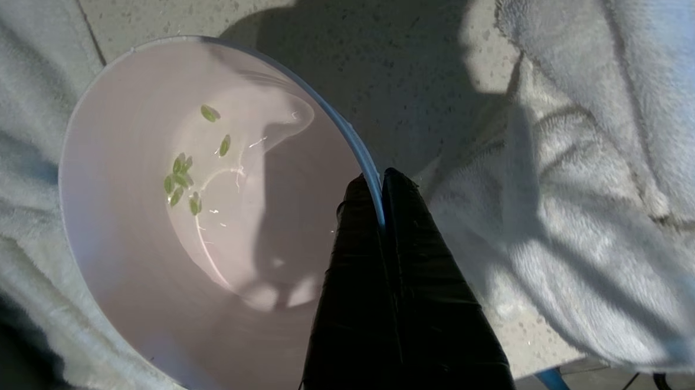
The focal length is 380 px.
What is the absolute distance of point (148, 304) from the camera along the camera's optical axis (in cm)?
17.3

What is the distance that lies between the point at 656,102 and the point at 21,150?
1.097 ft

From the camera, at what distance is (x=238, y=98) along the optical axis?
0.167 metres

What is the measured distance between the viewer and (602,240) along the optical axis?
0.497ft

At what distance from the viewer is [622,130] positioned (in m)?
0.139

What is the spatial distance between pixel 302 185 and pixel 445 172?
0.075m

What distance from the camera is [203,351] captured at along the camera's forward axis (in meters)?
0.171

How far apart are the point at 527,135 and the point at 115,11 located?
22.9cm

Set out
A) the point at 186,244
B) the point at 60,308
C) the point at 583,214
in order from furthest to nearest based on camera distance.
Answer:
the point at 60,308 > the point at 186,244 > the point at 583,214

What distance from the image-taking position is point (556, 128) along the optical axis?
15.9 centimetres

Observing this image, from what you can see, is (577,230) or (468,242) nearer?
(577,230)

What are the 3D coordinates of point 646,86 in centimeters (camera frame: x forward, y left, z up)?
(12.7, -10.2, 3.7)

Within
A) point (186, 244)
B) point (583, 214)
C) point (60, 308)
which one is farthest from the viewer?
point (60, 308)

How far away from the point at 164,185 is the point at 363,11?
0.422 ft

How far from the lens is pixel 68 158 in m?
0.153

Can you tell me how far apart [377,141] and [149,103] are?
110 millimetres

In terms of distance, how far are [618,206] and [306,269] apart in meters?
0.140

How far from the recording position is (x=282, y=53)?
0.207 meters

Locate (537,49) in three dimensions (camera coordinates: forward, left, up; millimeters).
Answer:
(154, -78, 60)

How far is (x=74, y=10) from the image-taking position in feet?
0.725

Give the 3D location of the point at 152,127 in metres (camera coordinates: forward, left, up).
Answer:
(0.166, 0.085, 0.029)

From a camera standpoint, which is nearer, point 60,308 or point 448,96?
point 448,96
